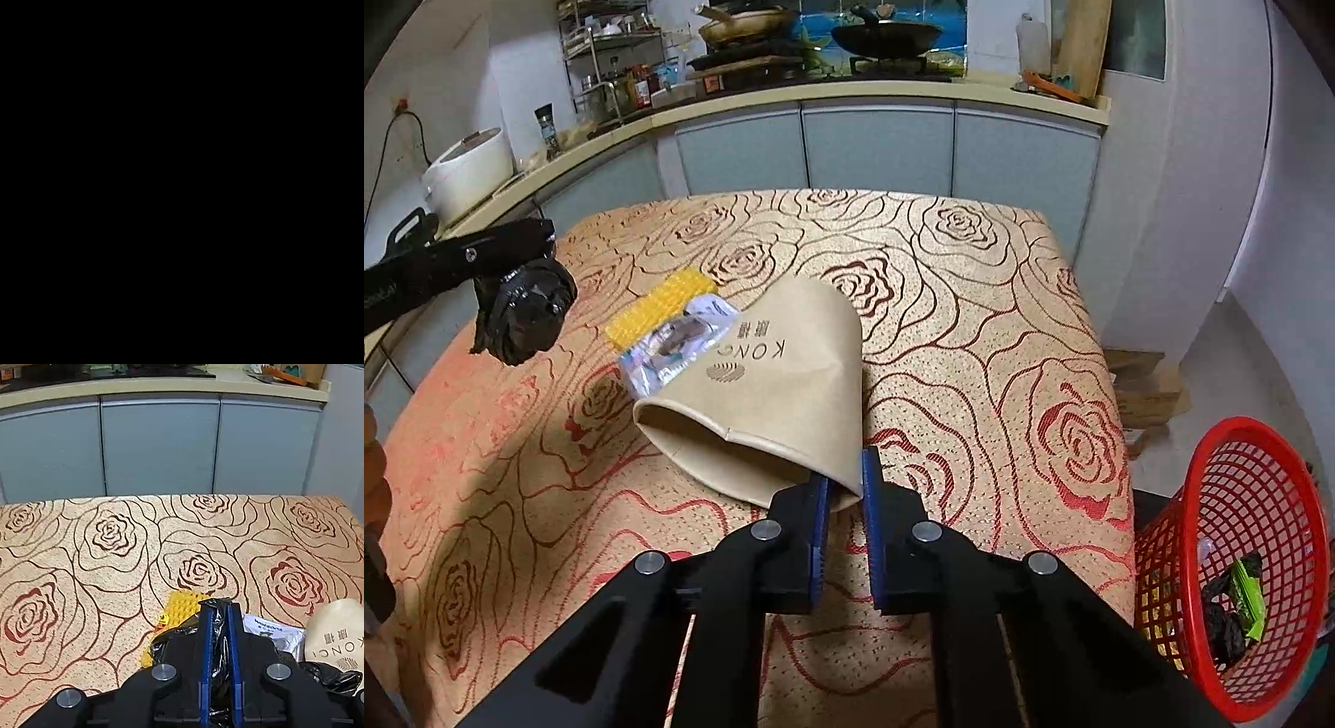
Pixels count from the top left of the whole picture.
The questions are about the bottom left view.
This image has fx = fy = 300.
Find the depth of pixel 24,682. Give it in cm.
19.5 cm.

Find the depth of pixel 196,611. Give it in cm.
23.7 cm.

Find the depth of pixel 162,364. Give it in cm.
98.1 cm.

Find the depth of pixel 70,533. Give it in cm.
34.7 cm.

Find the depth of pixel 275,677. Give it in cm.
7.3 cm.

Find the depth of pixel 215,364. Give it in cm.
122.6 cm.

